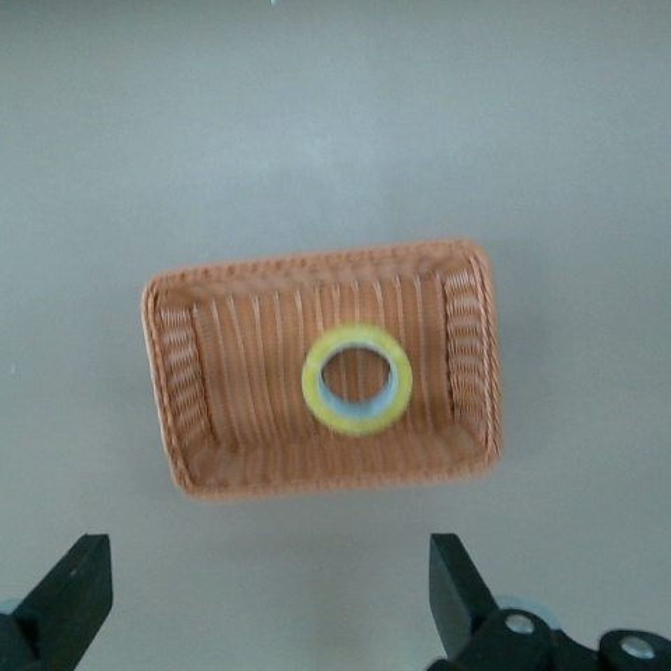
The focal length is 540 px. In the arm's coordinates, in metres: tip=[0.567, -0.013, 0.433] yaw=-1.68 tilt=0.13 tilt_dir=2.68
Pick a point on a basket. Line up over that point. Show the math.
Basket: pixel (190, 406)
Going straight down, the gripper lands at: (313, 316)
Offset right in the picture ≈ -0.133 m
Offset up in the picture ≈ -0.090 m
Picture right, in the arm's axes = (cos(yaw), sin(yaw)) = (cos(-1.68), sin(-1.68)) = (-0.109, -0.994)
Picture up, in the arm's axes = (-sin(yaw), cos(yaw)) = (0.994, -0.109)
Move = offset right × picture right + offset up × picture up = -0.133 × (-0.109, -0.994) + (-0.090) × (0.994, -0.109) = (-0.075, 0.142) m
Target = tip + move = (0.567, -0.013) + (-0.075, 0.142) = (0.492, 0.129) m
Length of the move = √((-0.075)² + 0.142²) = 0.161 m
Already lined up (within 0.02 m)? 0.161 ≥ 0.02, so no
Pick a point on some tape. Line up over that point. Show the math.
Tape: pixel (355, 427)
Going straight down, the gripper lands at: (313, 316)
Offset right in the picture ≈ 0.042 m
Offset up in the picture ≈ -0.108 m
Picture right, in the arm's axes = (cos(yaw), sin(yaw)) = (cos(-1.68), sin(-1.68)) = (-0.109, -0.994)
Picture up, in the arm's axes = (-sin(yaw), cos(yaw)) = (0.994, -0.109)
Move = offset right × picture right + offset up × picture up = 0.042 × (-0.109, -0.994) + (-0.108) × (0.994, -0.109) = (-0.112, -0.030) m
Target = tip + move = (0.567, -0.013) + (-0.112, -0.030) = (0.455, -0.043) m
Length of the move = √((-0.112)² + (-0.030)²) = 0.116 m
Already lined up (within 0.02 m)? 0.116 ≥ 0.02, so no
